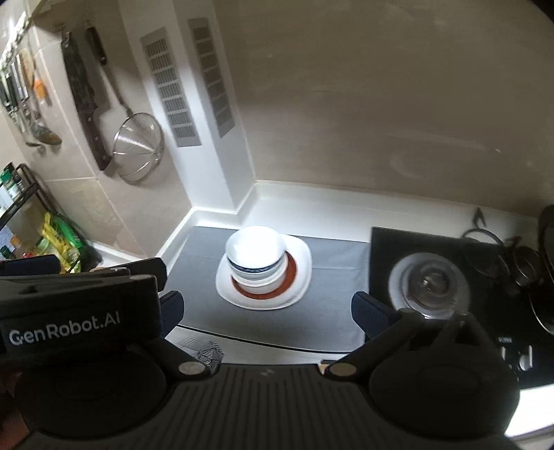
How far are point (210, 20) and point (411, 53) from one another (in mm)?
453

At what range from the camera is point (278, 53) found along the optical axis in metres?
0.492

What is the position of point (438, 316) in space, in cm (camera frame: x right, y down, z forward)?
(35.4, 17.9, 43.5)

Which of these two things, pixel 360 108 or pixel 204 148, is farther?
pixel 204 148

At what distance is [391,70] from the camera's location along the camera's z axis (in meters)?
0.435

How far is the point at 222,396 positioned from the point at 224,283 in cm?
54.4

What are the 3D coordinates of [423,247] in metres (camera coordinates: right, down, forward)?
(0.390, 0.042, 0.574)

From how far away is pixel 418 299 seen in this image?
0.459 metres

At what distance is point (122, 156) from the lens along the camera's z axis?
1.507ft

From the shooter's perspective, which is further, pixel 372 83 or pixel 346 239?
pixel 346 239

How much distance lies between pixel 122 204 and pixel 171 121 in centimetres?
22.9

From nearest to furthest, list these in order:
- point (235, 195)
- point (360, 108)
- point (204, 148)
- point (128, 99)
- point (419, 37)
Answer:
point (419, 37) < point (128, 99) < point (360, 108) < point (204, 148) < point (235, 195)

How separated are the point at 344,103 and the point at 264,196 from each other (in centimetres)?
38.6

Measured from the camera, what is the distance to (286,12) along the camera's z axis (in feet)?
1.352

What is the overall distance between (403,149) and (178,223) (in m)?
0.636

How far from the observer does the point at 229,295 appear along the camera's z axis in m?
0.552

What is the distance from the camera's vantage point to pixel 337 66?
47.4cm

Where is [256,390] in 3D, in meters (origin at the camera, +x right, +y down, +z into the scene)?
(-0.003, 0.035, 0.049)

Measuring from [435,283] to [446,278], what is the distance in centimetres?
4.0

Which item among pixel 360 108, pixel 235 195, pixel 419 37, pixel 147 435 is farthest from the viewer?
pixel 235 195

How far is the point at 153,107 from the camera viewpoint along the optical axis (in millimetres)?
533

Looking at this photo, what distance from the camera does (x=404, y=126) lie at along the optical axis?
0.516m

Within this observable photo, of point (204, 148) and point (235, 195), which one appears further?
point (235, 195)
